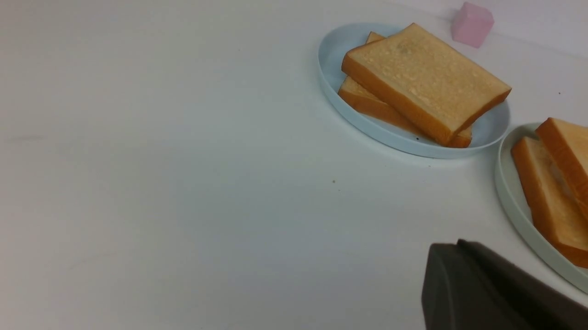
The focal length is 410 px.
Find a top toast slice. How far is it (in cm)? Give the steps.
Location: (407, 67)
Edges: (376, 41), (477, 117)
Size in the image = √((477 − 376)² + (117 − 41)²) = 126 px
True size ≈ 11.2 cm
Depth = focal length × true size ÷ size in the image = 410 × 11.2 ÷ 126 = 36.4 cm
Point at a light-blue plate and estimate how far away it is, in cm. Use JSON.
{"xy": [347, 37], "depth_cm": 41.9}
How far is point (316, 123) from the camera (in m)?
0.338
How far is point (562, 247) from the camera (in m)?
0.284
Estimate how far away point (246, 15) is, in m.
0.428
